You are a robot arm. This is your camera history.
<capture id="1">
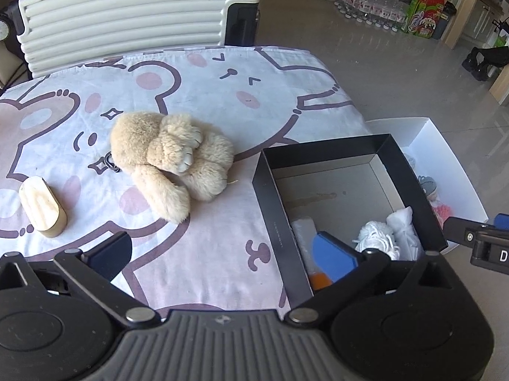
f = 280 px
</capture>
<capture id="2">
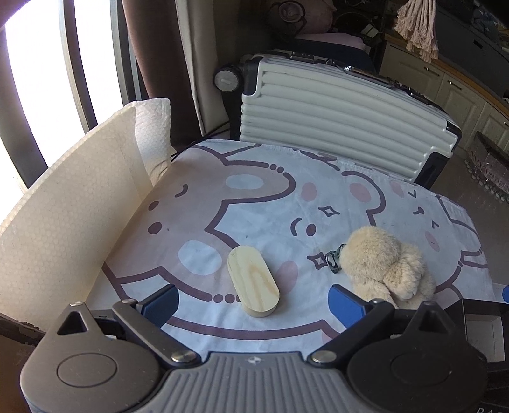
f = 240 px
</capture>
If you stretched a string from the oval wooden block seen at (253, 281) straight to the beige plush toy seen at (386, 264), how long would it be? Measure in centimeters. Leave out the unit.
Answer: 16.0
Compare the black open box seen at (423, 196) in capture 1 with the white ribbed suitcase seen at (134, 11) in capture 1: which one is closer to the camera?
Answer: black open box
